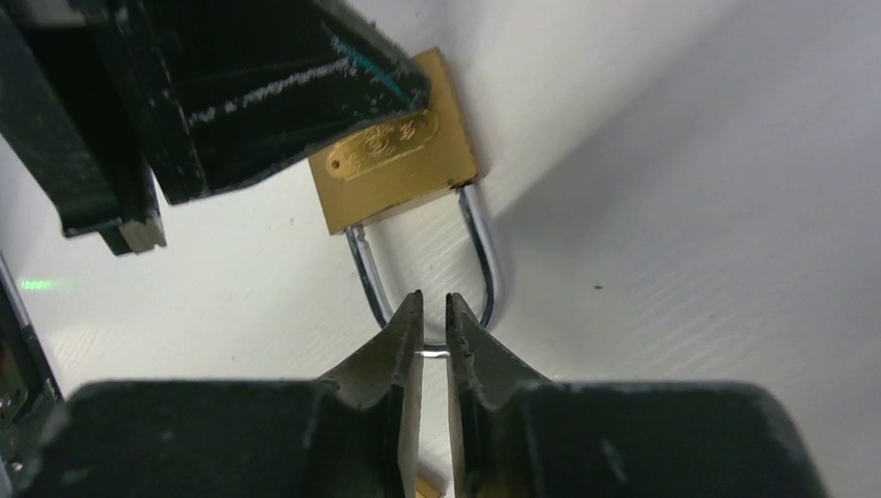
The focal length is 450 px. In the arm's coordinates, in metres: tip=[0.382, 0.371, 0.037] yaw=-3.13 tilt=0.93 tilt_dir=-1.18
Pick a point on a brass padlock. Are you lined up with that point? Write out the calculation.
Brass padlock: pixel (405, 160)
Spot straight below the gripper: (465, 290)
Error right in the image ≈ -0.017 m
Error up in the image ≈ 0.049 m
Image right, in the arm's axes = (cos(yaw), sin(yaw)) = (cos(-3.13), sin(-3.13)) = (-1.000, -0.012)
Image up, in the arm's axes = (-sin(yaw), cos(yaw)) = (0.012, -1.000)
Move = error right × image right + error up × image up = -0.017 × (-1.000, -0.012) + 0.049 × (0.012, -1.000) = (0.018, -0.049) m
Goal = tip + move = (0.382, 0.371) + (0.018, -0.049) = (0.400, 0.322) m
Distance to move = √(0.018² + (-0.049)²) = 0.052 m
Lined up (within 0.02 m)? 0.052 ≥ 0.02, so no
